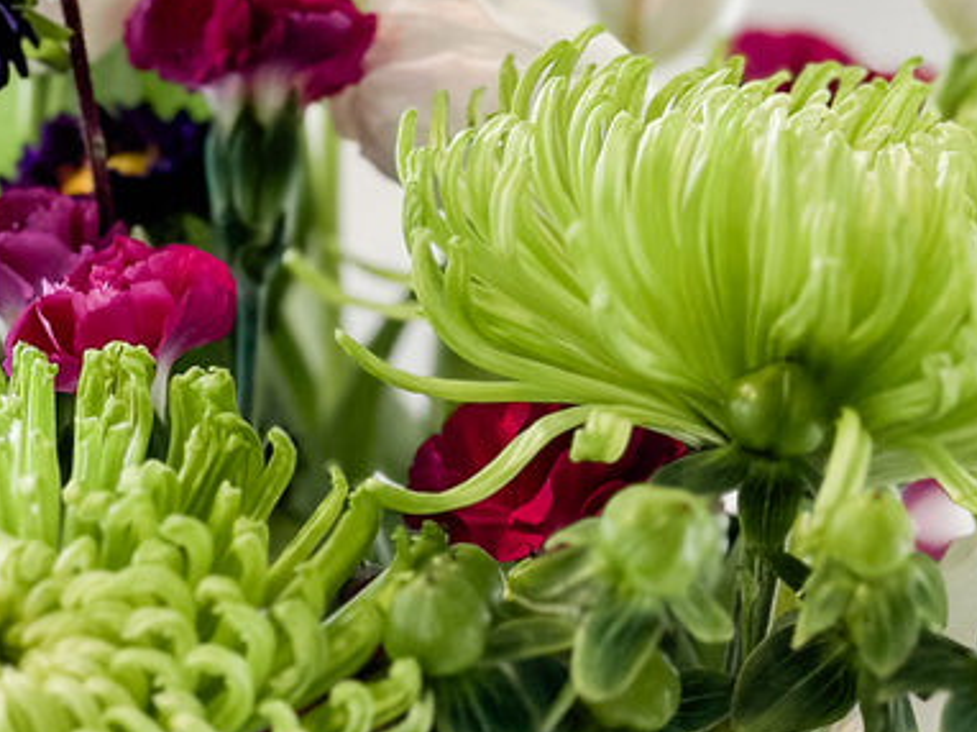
Estimate the camera's range to the magenta carnation near [533, 482]. I need it in centimeters. -> 63.8 centimeters
